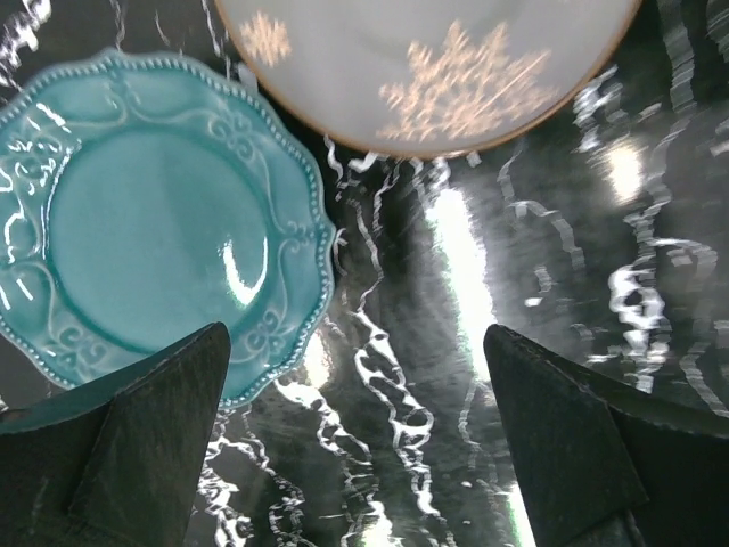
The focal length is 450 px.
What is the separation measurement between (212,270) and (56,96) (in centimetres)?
12.1

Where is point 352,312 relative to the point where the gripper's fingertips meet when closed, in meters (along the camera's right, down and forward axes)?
(-0.007, 0.002, 0.127)

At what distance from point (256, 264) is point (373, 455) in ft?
0.48

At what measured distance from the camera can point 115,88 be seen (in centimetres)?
23.1

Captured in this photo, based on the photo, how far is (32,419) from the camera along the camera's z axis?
0.07 metres

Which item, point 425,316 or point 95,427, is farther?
point 425,316

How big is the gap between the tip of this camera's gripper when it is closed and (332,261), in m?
0.12

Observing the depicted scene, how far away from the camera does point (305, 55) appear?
223 mm

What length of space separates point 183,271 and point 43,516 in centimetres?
21.4

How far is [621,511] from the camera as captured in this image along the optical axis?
72mm

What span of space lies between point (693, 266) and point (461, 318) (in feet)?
0.47

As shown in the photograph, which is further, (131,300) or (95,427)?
(131,300)

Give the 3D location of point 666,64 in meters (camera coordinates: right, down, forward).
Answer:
(0.167, -0.119, 0.244)

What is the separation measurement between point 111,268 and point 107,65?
112mm

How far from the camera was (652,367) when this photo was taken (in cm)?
28.1

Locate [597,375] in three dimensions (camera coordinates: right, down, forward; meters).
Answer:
(0.050, 0.021, 0.096)

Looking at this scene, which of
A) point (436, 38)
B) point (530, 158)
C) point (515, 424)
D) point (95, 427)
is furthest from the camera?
point (530, 158)

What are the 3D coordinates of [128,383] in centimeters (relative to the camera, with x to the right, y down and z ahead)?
(-4.9, 2.2, 9.1)

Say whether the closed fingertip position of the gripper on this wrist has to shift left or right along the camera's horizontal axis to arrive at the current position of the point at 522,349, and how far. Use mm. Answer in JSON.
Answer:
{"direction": "right", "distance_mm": 43}

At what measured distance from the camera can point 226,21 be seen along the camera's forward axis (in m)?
0.21

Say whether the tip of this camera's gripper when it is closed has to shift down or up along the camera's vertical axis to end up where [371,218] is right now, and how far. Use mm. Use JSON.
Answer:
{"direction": "up", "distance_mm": 55}

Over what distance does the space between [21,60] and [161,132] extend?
0.09 meters

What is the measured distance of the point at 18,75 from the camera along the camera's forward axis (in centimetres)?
25.0

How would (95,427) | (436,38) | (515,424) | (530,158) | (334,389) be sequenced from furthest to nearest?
(334,389), (530,158), (436,38), (515,424), (95,427)

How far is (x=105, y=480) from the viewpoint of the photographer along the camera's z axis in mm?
76

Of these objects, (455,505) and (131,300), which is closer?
(131,300)

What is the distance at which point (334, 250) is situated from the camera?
0.27 m
